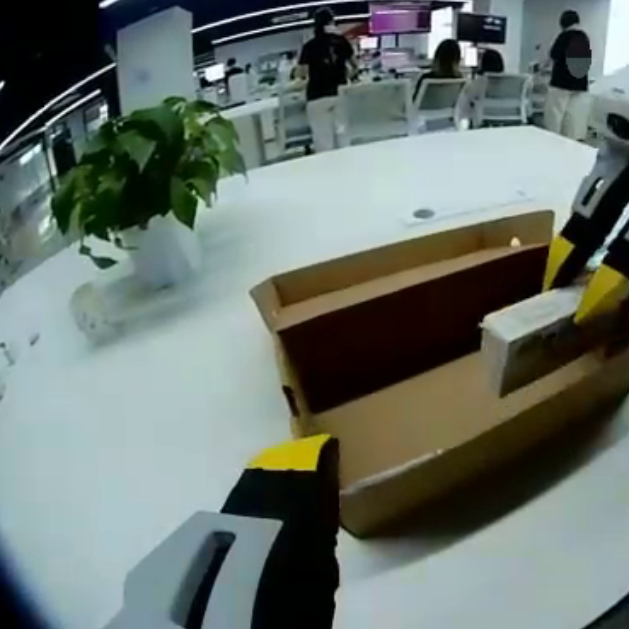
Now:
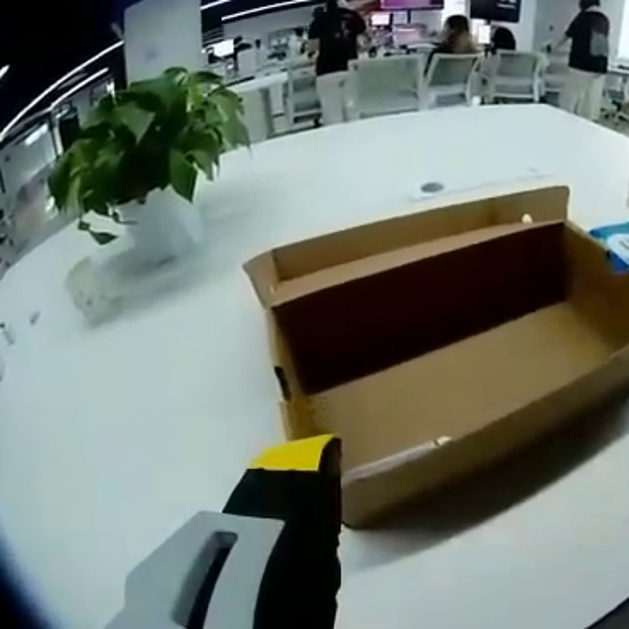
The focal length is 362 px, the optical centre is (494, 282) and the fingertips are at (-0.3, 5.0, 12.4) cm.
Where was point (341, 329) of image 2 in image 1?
[344, 351]
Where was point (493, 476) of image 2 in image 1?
[489, 486]
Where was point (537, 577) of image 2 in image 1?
[534, 579]
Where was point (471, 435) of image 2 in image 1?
[466, 445]
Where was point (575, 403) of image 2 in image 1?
[565, 413]
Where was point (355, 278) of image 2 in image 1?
[356, 303]
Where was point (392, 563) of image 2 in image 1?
[395, 570]
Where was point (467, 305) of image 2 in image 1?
[461, 326]
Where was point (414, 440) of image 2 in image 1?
[414, 454]
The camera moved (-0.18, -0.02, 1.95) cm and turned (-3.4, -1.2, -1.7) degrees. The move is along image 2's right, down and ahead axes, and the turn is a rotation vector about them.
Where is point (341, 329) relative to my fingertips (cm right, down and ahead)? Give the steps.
Match in image 1: (344, 351)
Lens distortion: too large to triangulate
Depth by eye ≈ 27.8 cm
Right of the camera ≈ -12.6 cm
Down from the camera ≈ 3.9 cm
Offset = (right, down, depth) − fingertips = (-12.6, 3.9, 27.8) − (-0.3, 5.0, 12.4) = (-12.3, -1.1, 15.4) cm
Between the fingers? no
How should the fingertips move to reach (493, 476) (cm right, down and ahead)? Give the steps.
Match in image 1: (489, 486)
Lens distortion: too large to triangulate
Depth by eye ≈ 24.1 cm
Right of the camera ≈ 0.0 cm
Down from the camera ≈ 14.4 cm
Offset = (right, down, depth) − fingertips = (0.0, 14.4, 24.1) − (-0.3, 5.0, 12.4) = (0.3, 9.4, 11.7) cm
Between the fingers? no
